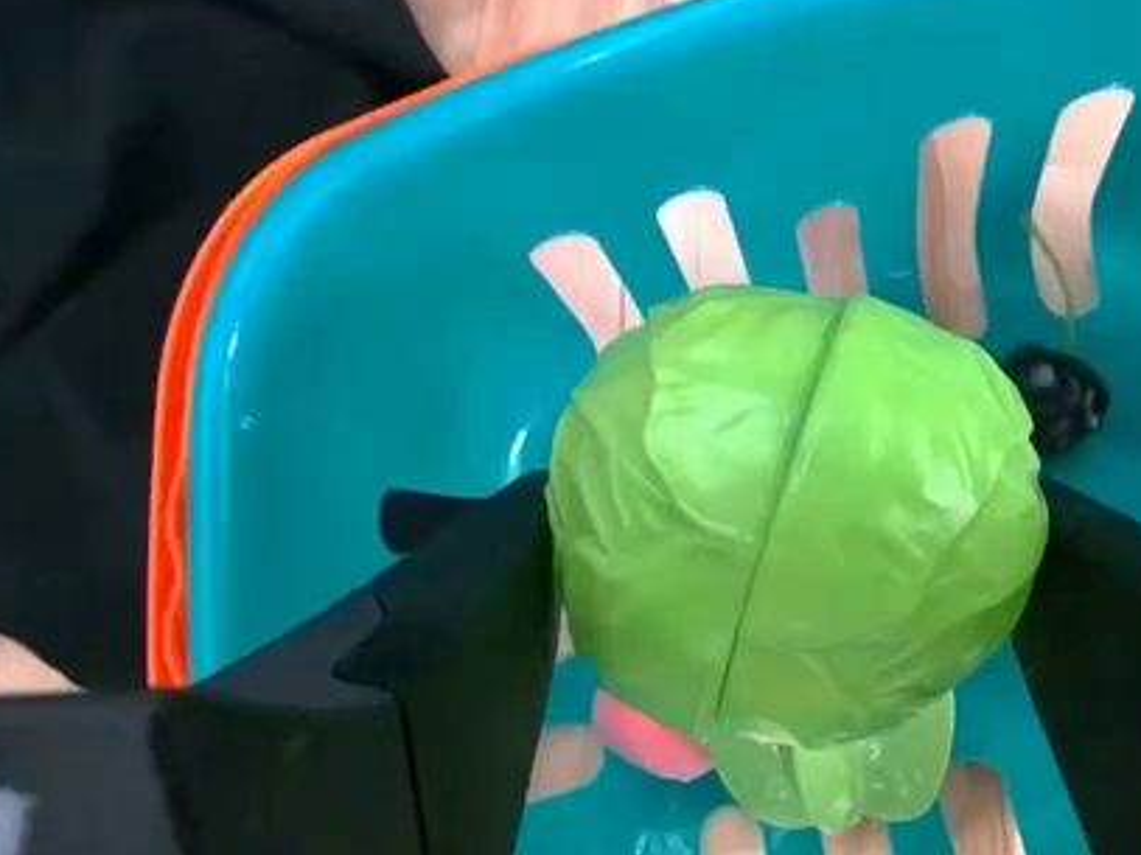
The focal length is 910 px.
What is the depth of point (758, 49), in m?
0.14
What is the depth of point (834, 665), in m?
0.08
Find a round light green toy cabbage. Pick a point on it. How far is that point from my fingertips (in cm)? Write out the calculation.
Where the fingertips would meet: pixel (794, 510), depth ≈ 10.9 cm
Round light green toy cabbage: pixel (803, 517), depth ≈ 8.0 cm
Forward = object depth - fingertip depth = 8.0 - 10.9 = -2.9 cm
Right of the fingertips ≈ -0.2 cm
Down from the fingertips ≈ -0.4 cm
Distance = √(forward² + right² + down²) = √((-2.9)² + (-0.2)² + (-0.4)²) = 2.9 cm
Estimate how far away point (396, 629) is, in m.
0.07
